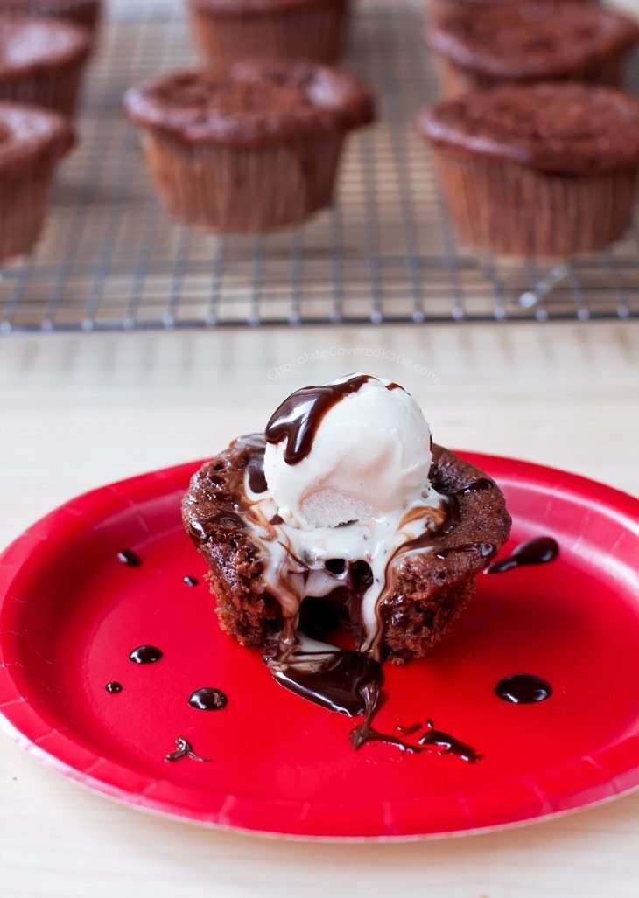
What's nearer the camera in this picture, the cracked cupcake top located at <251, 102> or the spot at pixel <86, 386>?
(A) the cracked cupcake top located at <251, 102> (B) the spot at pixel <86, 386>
B

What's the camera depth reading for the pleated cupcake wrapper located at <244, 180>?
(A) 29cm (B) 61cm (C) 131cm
B

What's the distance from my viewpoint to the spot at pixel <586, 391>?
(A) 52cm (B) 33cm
A

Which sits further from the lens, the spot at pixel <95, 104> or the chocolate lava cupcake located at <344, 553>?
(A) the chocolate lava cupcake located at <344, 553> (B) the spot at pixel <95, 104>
B

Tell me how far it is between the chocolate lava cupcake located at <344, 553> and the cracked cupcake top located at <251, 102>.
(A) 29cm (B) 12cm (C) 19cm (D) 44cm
A

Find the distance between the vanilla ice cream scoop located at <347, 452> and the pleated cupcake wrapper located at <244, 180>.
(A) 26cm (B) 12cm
A

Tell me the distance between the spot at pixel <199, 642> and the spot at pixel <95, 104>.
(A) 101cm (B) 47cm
B

